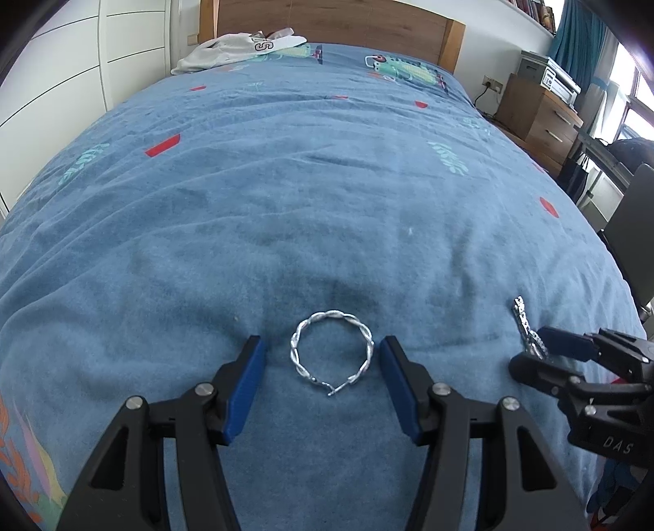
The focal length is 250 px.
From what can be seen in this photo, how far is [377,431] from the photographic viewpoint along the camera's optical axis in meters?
0.091

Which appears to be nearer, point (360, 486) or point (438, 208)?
point (360, 486)

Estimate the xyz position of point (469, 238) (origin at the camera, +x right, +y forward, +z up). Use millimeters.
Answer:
(113, 171, 28)

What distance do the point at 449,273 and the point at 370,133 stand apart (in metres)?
0.210

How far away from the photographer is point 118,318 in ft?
0.335

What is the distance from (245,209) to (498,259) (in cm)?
19.2

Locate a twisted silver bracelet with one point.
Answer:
(332, 352)

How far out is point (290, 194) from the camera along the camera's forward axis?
17.0 cm

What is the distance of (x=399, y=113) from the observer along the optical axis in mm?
364

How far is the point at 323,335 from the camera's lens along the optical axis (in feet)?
0.377

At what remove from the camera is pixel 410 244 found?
155 millimetres

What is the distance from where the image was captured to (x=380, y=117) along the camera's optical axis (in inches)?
12.74

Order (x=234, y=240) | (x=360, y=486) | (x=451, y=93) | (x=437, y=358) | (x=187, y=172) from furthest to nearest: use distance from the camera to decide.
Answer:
1. (x=451, y=93)
2. (x=187, y=172)
3. (x=234, y=240)
4. (x=437, y=358)
5. (x=360, y=486)

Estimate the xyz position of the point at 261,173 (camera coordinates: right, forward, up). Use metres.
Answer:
(-0.050, 0.182, 0.080)

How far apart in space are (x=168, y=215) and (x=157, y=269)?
0.152 ft

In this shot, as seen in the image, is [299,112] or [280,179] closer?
[280,179]

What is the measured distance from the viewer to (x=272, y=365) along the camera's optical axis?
104 millimetres

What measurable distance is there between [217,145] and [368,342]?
0.732 ft
